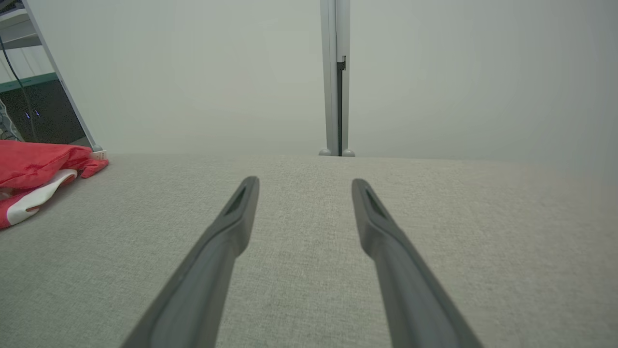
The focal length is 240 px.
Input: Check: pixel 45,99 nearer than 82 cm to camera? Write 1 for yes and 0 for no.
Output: 0
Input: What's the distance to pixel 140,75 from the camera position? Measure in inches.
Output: Roughly 29.3 in from the viewpoint.
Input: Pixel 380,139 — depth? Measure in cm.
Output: Maybe 67.0 cm.
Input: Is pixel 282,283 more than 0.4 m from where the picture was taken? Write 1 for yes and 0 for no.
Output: 0
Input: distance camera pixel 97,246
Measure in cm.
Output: Its depth is about 25.6 cm.
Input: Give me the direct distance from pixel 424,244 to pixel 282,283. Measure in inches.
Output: It comes to 5.5 in.
